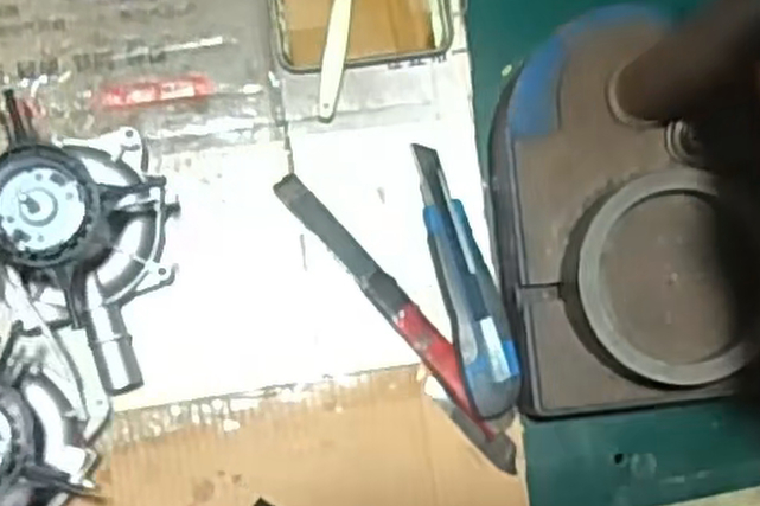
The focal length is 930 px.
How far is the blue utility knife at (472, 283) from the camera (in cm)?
59.6
